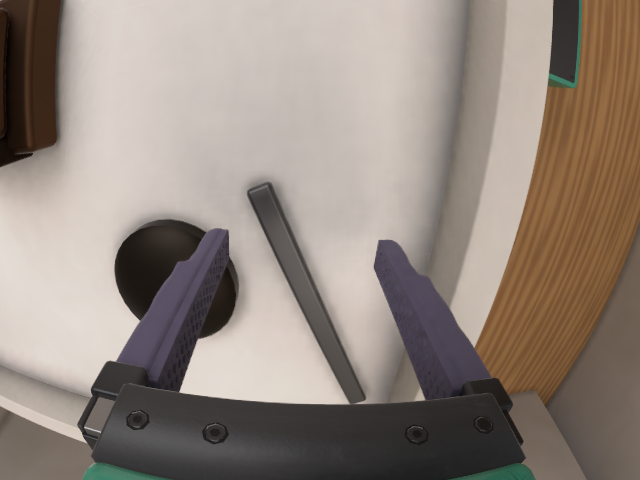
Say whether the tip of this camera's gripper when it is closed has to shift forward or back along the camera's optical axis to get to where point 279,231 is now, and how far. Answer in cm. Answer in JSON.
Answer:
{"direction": "forward", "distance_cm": 2.4}

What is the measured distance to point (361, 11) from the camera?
0.490 feet

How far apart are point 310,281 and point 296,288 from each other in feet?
0.034

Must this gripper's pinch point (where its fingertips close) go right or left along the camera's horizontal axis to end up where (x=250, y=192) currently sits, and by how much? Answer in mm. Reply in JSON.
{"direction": "left", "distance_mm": 31}

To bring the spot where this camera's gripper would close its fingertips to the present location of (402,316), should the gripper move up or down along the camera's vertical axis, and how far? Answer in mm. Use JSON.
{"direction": "down", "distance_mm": 25}

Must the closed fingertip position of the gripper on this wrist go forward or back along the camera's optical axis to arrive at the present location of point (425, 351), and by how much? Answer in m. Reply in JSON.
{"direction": "back", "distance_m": 0.070}

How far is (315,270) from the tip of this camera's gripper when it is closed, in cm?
4.8

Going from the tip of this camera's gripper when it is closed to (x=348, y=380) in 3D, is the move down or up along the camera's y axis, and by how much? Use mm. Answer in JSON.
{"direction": "down", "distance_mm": 107}

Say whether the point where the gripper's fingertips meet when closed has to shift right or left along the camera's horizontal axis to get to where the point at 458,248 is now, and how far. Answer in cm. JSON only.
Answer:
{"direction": "right", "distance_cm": 8.4}

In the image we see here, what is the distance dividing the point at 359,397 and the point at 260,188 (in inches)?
7.47

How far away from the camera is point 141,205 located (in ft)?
0.625

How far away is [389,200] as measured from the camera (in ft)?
0.639

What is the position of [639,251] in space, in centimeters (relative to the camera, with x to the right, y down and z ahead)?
(147.6, 5.3, 101.7)

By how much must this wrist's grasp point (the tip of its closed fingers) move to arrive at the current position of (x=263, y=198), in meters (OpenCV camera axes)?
(-0.023, -0.028, 0.016)

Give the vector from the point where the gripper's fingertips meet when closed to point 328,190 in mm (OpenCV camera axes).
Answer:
(14, -34, 23)

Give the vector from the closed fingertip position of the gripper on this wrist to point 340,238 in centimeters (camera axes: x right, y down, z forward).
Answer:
(2.1, -0.6, 3.6)

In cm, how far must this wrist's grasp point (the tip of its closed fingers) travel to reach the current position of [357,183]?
5.3

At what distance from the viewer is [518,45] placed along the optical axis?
0.117 m

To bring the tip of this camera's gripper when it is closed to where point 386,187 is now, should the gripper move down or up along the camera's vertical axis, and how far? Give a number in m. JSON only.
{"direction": "up", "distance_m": 0.036}
